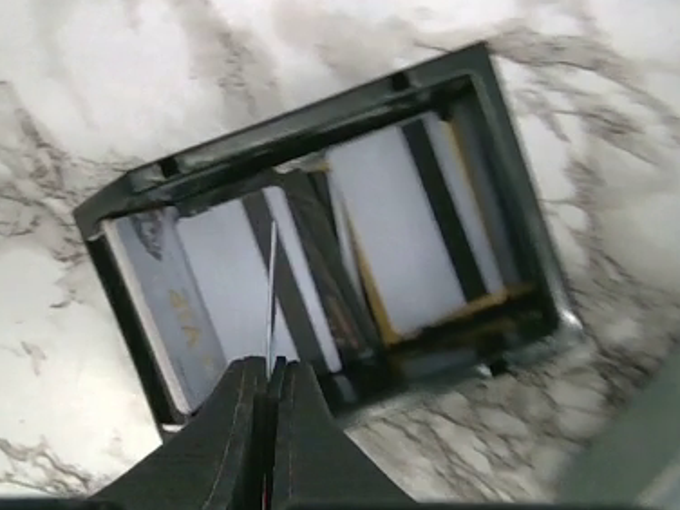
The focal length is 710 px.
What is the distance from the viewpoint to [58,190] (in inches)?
13.18

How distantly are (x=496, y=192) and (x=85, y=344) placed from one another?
0.21 meters

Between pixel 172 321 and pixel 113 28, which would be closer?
pixel 172 321

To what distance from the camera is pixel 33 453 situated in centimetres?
34.1

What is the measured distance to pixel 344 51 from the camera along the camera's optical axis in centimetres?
33.5

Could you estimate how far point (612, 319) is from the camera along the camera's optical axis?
1.139 ft

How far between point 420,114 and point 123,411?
0.20m

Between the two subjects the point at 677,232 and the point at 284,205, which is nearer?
the point at 284,205

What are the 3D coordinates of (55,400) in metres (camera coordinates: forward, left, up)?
(0.340, 0.141, -0.072)

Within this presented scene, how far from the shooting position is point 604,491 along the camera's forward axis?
0.30 meters

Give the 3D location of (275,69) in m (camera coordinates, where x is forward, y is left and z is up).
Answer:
(0.335, 0.030, 0.086)

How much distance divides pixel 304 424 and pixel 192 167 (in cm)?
18.1

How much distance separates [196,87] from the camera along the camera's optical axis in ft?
1.10

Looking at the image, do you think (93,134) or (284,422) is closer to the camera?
(284,422)

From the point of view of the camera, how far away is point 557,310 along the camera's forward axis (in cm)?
26.9

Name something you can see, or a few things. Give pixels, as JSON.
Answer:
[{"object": "thin card", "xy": [270, 288]}]

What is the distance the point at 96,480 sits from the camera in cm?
34.3

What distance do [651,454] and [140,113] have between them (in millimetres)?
265
